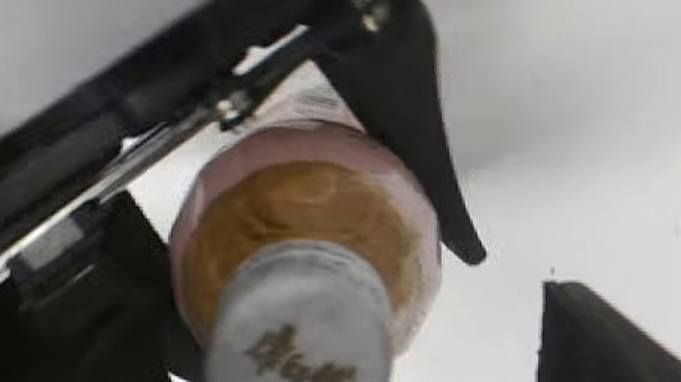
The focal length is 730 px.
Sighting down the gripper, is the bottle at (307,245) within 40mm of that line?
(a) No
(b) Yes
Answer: (b)
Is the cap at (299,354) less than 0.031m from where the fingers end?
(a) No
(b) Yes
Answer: (b)
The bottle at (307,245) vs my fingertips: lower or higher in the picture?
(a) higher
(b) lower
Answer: (a)
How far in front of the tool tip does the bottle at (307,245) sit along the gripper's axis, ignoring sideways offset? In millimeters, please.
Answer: 7mm
